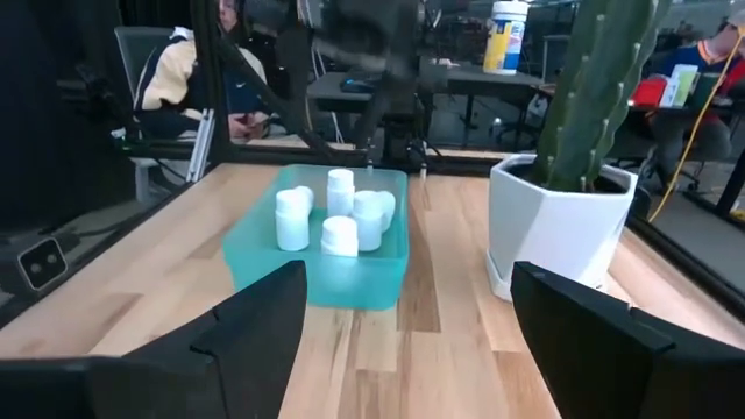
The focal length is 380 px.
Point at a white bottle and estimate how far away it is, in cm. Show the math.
Position in the image: (291, 211)
Opposite edges: (276, 220), (307, 220)
Apparent span = 307 - 276 = 31 px
Real span ≈ 3.9 cm
Depth = focal length · real span / apparent span = 380 · 3.9 / 31 = 47.8 cm
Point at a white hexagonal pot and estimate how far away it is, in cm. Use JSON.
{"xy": [554, 228], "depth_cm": 34.6}
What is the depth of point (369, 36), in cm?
32.1
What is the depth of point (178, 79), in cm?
153.3
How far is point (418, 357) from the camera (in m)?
0.336
